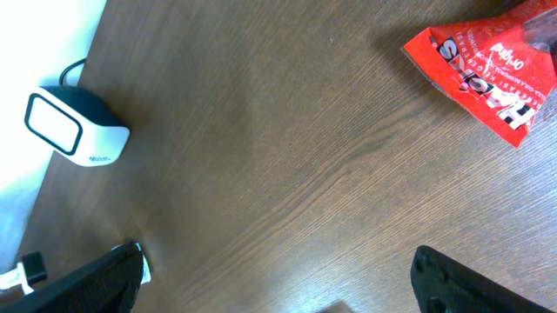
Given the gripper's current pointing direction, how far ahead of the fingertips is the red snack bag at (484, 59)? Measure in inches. ~5.9in
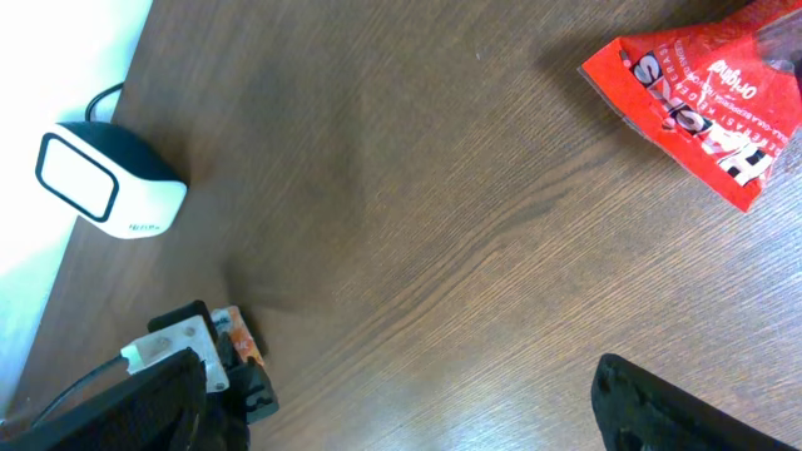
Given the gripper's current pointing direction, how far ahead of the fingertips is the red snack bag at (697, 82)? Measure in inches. ~5.9in
